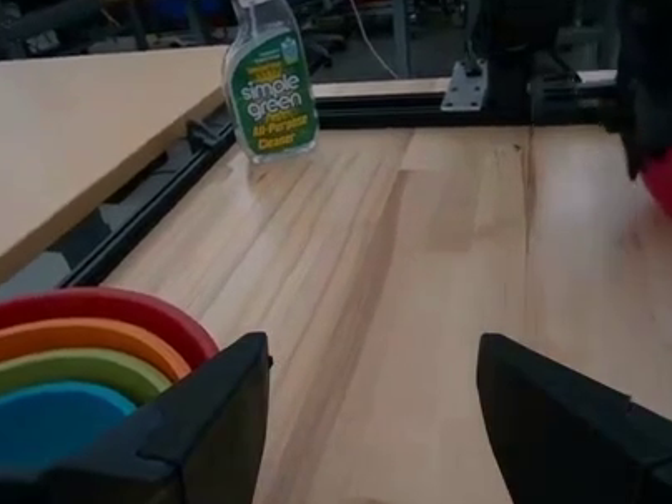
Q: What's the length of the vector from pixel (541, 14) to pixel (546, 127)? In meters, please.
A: ~0.131 m
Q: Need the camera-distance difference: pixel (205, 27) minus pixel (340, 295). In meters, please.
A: ~2.678 m
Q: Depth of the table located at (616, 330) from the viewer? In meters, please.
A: ~0.377 m
